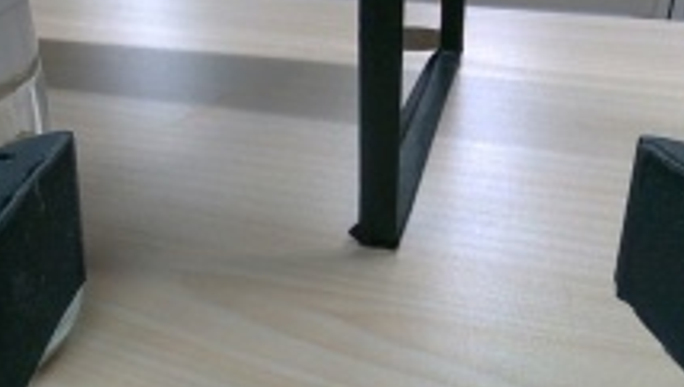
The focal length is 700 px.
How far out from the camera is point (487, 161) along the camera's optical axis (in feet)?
0.91

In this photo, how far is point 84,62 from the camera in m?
0.38

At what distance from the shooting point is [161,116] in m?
0.31

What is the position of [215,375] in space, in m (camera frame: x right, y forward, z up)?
(-0.031, 0.171, -0.044)

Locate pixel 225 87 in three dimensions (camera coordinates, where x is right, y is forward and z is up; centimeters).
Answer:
(-5.9, 34.4, 5.3)

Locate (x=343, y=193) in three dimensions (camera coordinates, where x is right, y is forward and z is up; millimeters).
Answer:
(0, 253, 0)

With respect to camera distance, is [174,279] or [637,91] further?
[637,91]

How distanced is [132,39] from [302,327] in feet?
0.93

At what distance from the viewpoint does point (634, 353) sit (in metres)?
0.18

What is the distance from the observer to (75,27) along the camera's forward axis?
0.43m

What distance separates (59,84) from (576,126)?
0.25 m

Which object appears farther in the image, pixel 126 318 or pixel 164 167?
pixel 164 167

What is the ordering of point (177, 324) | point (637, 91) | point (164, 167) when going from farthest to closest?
point (637, 91)
point (164, 167)
point (177, 324)

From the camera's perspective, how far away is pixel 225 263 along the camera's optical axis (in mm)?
213

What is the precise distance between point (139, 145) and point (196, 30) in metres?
0.17

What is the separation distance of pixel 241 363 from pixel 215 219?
0.07 metres

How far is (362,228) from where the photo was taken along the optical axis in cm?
22.2

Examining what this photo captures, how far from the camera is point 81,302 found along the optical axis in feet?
0.63

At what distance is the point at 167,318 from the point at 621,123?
0.731ft

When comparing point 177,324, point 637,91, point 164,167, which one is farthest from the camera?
point 637,91

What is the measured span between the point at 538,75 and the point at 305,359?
0.803ft

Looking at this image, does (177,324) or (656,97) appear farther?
(656,97)

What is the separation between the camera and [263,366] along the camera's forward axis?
0.17 m
